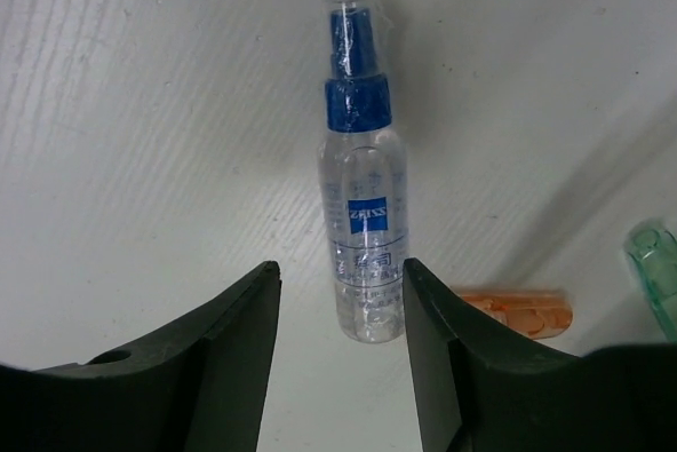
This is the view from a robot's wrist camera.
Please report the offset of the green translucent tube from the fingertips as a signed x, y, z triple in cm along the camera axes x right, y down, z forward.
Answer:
(15.7, 1.2, 6.5)
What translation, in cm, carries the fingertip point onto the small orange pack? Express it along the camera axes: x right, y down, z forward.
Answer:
(8.2, 2.9, 6.8)
